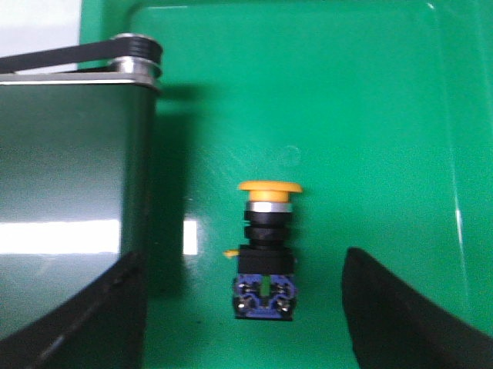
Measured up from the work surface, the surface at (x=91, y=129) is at 67 mm.
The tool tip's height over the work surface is 133 mm.
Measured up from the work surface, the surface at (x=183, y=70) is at 0 mm.
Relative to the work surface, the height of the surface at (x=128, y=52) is 67 mm.
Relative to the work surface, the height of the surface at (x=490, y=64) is 37 mm.
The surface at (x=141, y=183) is 64 mm above the work surface.
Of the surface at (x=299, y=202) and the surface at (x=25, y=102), the surface at (x=25, y=102) is higher.
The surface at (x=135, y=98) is 67 mm above the work surface.
